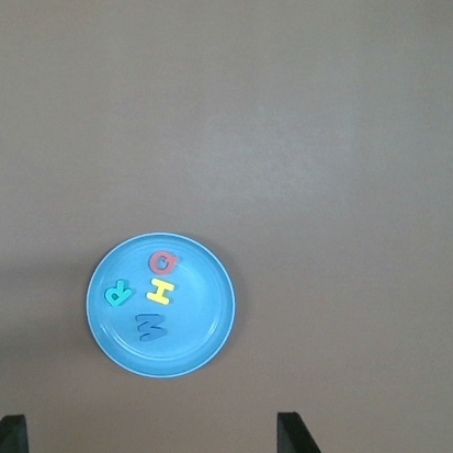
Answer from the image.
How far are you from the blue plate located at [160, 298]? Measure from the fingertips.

approx. 0.417 meters

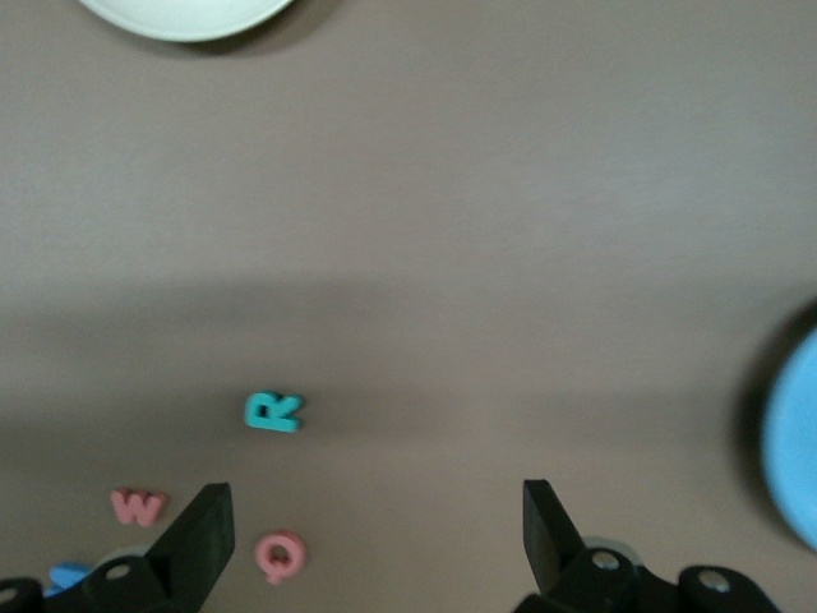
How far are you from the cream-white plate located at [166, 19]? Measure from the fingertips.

approx. 0.312 meters

